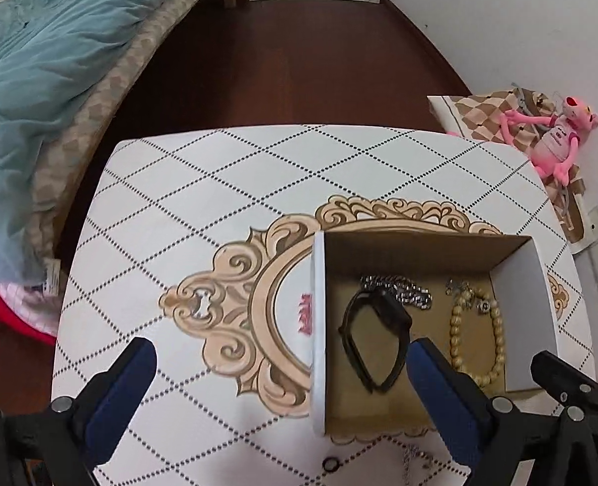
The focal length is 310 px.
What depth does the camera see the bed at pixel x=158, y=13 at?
I'd say 22.9 in.

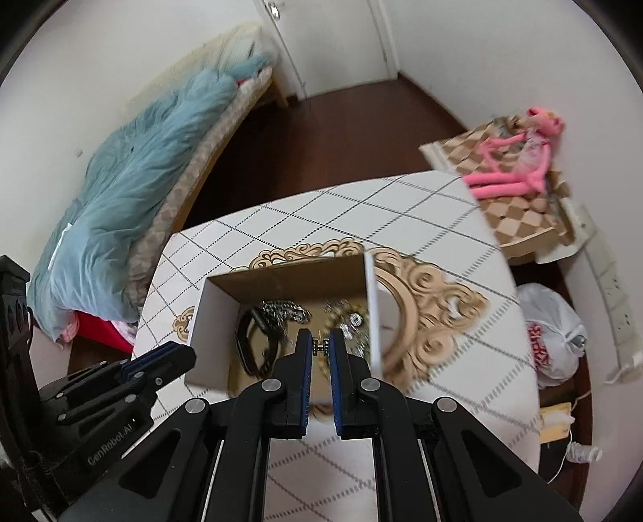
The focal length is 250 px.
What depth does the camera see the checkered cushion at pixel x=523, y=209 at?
I'd say 18.4 in.

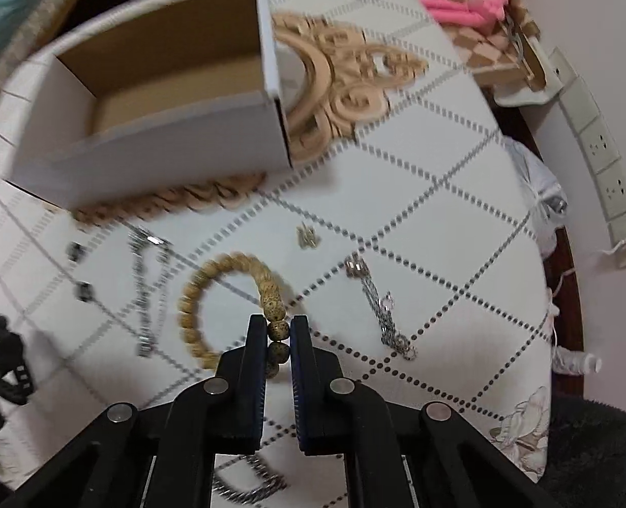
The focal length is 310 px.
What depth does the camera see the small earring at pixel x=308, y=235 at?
I'd say 7.0 in.

